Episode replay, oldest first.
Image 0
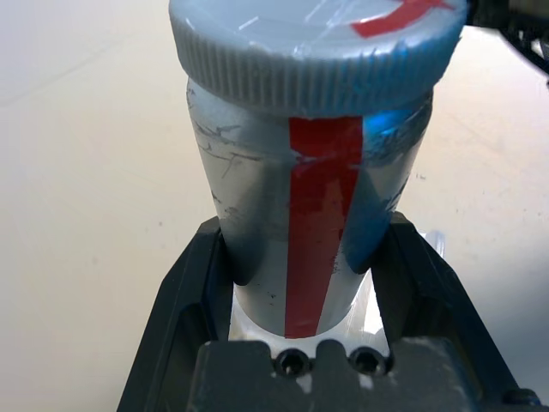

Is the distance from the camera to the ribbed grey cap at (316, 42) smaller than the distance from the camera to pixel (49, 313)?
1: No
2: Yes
2: Yes

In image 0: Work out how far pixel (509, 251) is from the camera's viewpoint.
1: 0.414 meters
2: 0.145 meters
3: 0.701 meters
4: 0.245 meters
4: 0.245 meters

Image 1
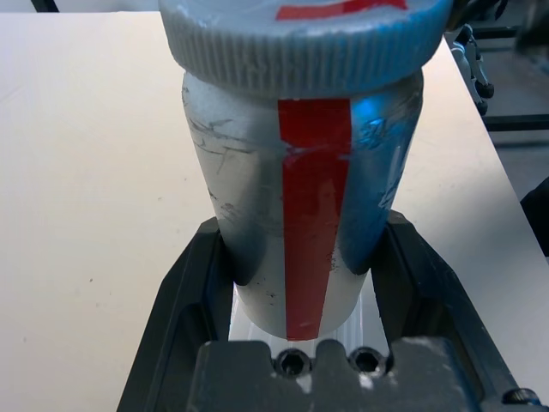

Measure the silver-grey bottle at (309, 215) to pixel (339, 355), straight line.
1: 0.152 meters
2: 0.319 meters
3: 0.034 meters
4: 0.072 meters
3: 0.034 meters

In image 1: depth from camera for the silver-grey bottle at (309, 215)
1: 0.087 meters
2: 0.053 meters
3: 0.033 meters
1: 0.087 meters

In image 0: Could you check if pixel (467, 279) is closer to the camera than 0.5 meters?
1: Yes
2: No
1: Yes

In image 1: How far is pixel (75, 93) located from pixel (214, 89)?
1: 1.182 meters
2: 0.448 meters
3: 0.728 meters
2: 0.448 meters

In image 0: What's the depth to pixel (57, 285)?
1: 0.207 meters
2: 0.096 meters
1: 0.207 meters

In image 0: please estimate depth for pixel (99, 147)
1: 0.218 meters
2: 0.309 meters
2: 0.309 meters

